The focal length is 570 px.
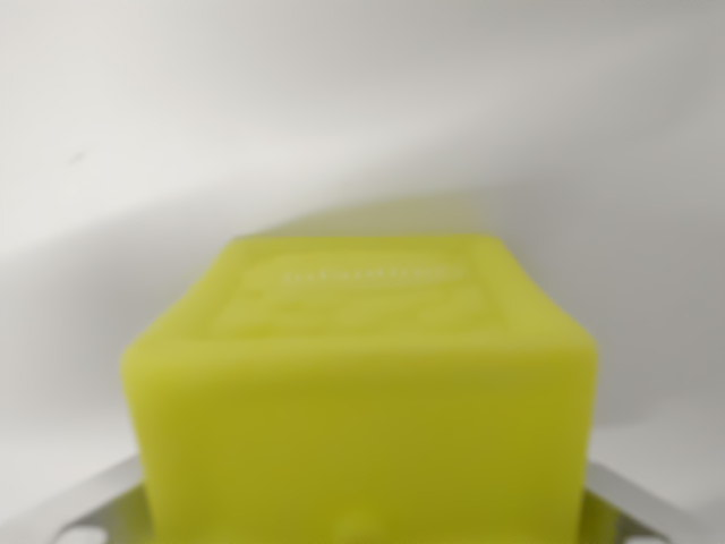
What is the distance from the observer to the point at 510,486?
6.9cm

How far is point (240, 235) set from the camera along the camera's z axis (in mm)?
113

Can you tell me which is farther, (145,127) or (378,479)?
(145,127)

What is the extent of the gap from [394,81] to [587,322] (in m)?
0.061

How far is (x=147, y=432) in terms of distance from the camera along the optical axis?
0.064 m

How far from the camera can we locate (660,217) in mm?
111

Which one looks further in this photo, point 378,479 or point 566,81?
point 566,81

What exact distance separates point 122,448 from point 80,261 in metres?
0.042

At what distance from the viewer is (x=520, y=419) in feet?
0.216

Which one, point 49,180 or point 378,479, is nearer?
point 378,479

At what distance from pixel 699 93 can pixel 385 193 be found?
5.9 cm

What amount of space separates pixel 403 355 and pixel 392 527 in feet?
0.074

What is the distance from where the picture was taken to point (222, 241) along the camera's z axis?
113 millimetres

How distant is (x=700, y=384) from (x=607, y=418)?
20mm

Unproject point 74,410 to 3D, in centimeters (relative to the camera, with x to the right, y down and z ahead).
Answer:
(-6.3, 2.9, 12.4)

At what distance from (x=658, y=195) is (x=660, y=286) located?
18 mm

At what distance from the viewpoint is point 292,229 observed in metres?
0.112

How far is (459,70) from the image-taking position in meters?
0.104

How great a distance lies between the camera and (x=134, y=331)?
0.389 ft

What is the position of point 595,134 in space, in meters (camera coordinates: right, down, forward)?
(0.041, -0.026, 0.107)

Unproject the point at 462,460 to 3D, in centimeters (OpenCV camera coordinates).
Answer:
(1.1, 2.2, 6.7)
